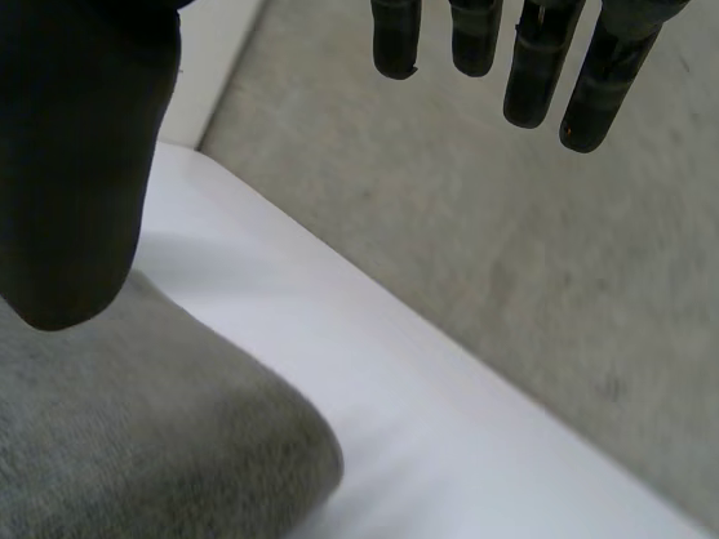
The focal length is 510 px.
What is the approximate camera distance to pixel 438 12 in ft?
2.299

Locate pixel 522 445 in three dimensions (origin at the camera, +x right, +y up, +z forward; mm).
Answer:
(165, -178, 514)

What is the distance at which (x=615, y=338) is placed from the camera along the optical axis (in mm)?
589

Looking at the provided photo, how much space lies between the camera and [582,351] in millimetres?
608

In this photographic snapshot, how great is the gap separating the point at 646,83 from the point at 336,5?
1.559 feet

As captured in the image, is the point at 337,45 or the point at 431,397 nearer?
the point at 431,397

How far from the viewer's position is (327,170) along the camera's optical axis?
0.800 m

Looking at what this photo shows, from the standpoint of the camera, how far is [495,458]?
1.533 ft

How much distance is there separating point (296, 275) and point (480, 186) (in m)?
0.271

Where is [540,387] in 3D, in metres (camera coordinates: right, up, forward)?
(0.227, -0.148, 0.634)

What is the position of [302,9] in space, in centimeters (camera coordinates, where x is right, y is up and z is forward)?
(-9.3, 42.9, 82.5)

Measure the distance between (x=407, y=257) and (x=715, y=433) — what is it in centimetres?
41.8

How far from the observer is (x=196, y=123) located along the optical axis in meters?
0.904

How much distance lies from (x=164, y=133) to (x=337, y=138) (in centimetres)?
30.9

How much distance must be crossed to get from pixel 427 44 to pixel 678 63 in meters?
0.319

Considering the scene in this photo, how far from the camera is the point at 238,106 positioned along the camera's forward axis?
2.955 ft

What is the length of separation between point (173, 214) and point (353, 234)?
27.2 centimetres

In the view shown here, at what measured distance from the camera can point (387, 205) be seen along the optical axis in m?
0.744

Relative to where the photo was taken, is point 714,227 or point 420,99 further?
point 420,99

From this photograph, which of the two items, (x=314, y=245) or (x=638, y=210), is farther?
(x=314, y=245)

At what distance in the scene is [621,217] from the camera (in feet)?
1.917
